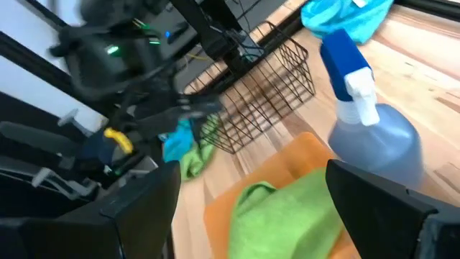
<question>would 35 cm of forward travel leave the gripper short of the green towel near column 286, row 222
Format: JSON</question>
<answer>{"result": false}</answer>
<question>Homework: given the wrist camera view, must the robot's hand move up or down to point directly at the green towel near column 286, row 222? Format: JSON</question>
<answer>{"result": "down"}</answer>
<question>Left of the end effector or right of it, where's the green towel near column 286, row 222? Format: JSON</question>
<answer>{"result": "right"}</answer>
